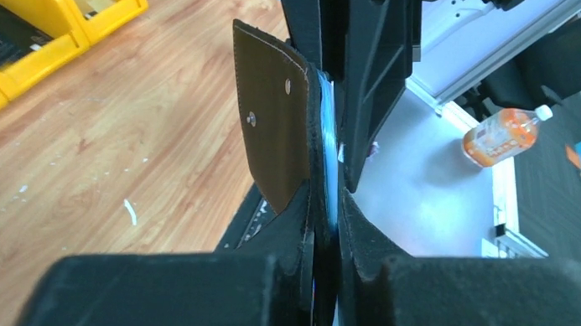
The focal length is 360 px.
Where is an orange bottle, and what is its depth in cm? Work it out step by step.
Position in the image: (503, 137)
Endpoints: (468, 157), (549, 108)
Size in the image = sqrt((549 - 468)^2 + (157 - 108)^2) = 95 px
True size: about 20.6 cm
Depth = focal length * true size / size in the image = 360 * 20.6 / 95 = 78.1 cm
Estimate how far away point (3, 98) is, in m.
0.384
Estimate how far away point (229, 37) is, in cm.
65.0
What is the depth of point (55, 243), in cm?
37.6
